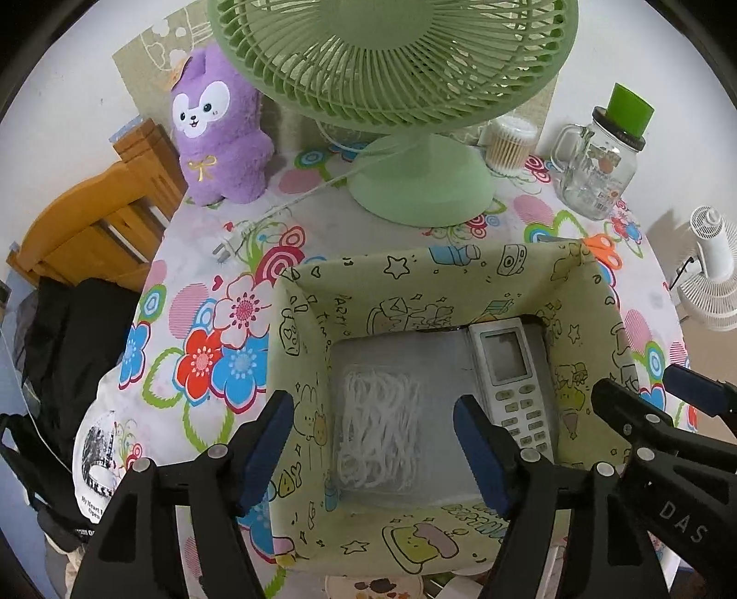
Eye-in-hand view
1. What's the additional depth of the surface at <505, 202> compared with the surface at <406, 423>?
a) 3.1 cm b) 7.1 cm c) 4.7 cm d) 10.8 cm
d
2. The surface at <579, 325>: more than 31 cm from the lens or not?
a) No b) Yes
a
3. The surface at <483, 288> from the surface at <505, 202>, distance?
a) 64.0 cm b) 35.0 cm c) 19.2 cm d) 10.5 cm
c
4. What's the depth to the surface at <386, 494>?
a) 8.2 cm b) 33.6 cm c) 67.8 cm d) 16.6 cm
d
